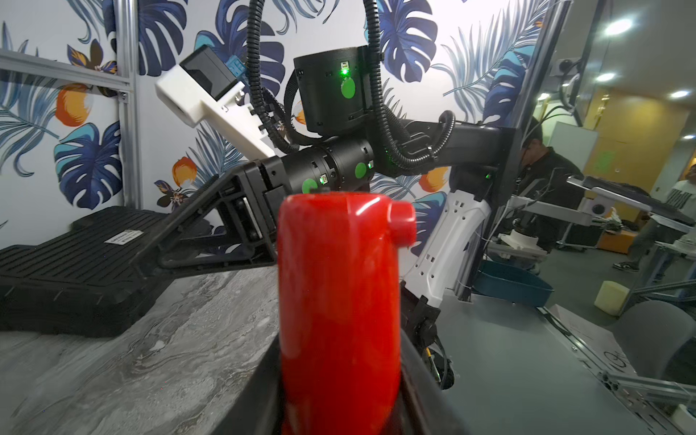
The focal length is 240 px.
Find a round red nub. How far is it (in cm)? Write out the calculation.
Pixel: (403, 222)
Endpoints: (400, 201), (404, 247)
Apparent size = √((404 - 400)² + (247 - 201)²) = 46 px
True size ≈ 1.3 cm
Distance = focal length × true size / apparent size = 240 × 1.3 / 46 = 6.8 cm
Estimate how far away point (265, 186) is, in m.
0.177
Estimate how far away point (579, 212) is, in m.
0.609
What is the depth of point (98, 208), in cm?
62.8
